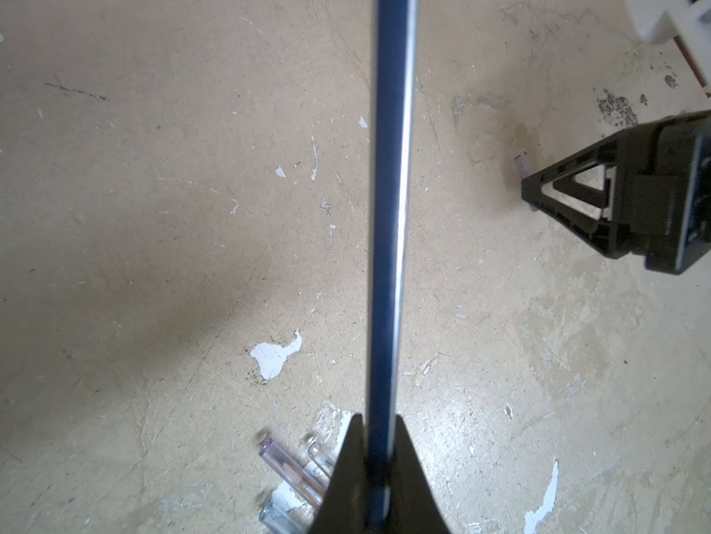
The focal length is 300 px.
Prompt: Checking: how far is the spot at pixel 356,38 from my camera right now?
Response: 23.1 centimeters

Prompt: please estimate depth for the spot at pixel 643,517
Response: 22.3 centimeters

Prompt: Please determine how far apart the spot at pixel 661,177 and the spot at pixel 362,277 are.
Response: 16.2 centimeters

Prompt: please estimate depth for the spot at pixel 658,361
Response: 24.9 centimeters

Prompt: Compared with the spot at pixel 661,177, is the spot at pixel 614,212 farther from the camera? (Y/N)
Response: Y

